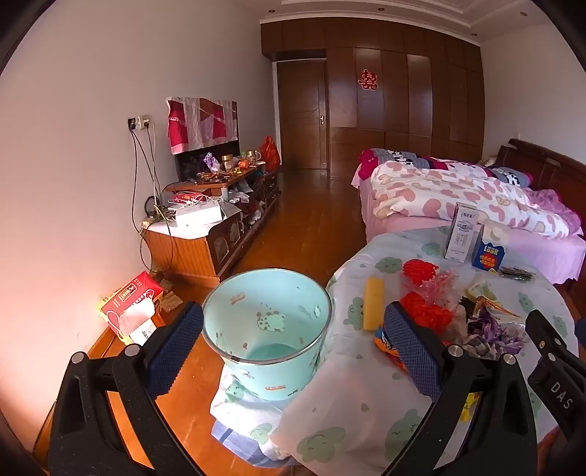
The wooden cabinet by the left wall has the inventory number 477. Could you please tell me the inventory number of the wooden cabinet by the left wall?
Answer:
The cabinet's inventory number is 477.
How much distance separates the camera from the yellow block at (374, 304)?
Answer:
Around 0.30 metres
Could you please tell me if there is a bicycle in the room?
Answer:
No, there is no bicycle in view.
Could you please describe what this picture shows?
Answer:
A gripper's dark fingers frame a bedroom with a glossy wooden floor, a large round tub, a cluttered table, a bed and a cabinet along the wall.
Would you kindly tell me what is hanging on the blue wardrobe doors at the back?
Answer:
The doors are brown; a red ornament hangs there.
Judging by depth only, is the surface at (352, 87) nearer to the viewer than the surface at (148, 194)?
Answer:
No
Give me the range from the camera to the pale green bin at (267, 322).
Answer:
Around 0.51 metres
